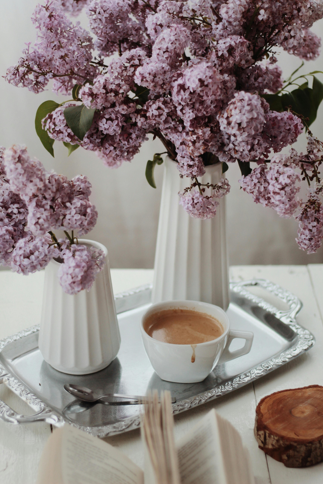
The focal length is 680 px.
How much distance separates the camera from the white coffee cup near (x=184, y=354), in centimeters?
Around 69.8 centimeters.
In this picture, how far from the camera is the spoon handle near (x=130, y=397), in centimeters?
Around 70.1 centimeters.
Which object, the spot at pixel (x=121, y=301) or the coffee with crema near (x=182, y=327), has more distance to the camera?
The spot at pixel (x=121, y=301).
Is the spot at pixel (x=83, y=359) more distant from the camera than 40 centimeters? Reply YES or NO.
YES.
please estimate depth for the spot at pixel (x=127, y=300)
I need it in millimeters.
Around 913 millimeters.
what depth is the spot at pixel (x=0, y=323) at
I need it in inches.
Around 34.3 inches.
